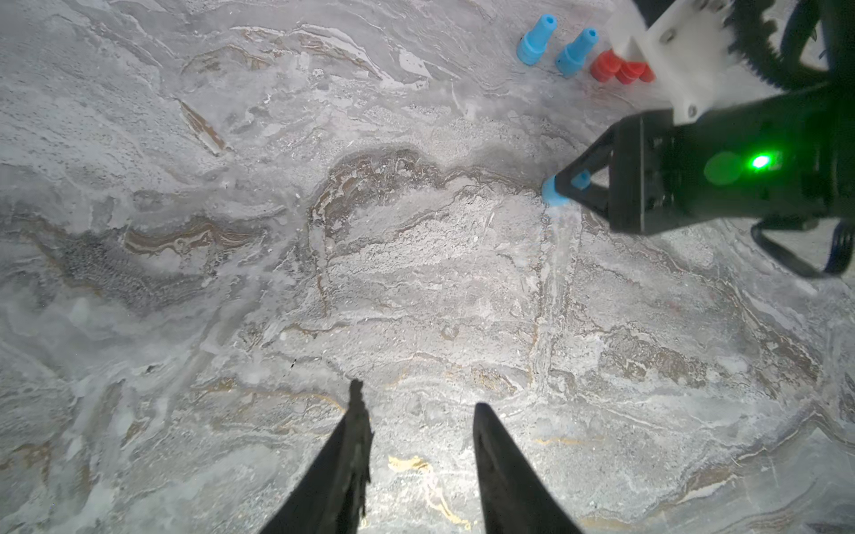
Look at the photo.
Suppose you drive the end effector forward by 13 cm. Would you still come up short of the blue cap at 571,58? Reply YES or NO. YES.
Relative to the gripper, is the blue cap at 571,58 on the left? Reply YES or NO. NO.
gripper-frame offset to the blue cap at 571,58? 15.7 cm right, 11.5 cm up and 30.1 cm forward.
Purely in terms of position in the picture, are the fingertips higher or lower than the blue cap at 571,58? Lower.
